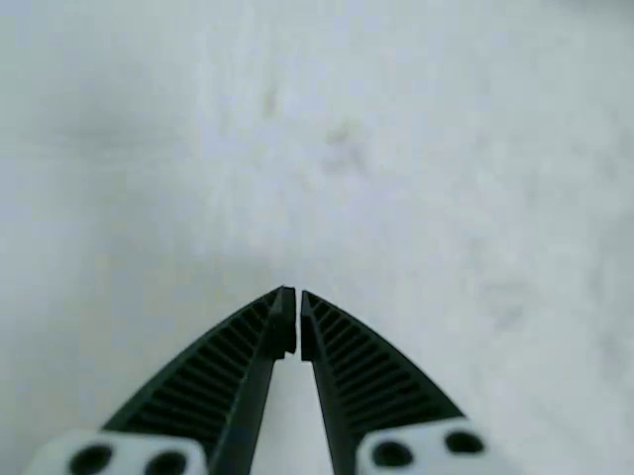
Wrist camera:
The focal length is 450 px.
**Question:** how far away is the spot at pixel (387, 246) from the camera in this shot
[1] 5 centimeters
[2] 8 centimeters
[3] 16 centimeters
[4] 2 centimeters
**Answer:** 3

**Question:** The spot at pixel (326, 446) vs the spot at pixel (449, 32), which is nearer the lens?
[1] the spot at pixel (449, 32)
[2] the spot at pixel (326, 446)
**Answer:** 2

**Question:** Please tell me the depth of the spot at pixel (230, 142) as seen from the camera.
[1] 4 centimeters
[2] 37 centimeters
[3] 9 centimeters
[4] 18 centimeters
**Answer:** 4

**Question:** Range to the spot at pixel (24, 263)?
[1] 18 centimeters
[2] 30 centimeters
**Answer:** 1

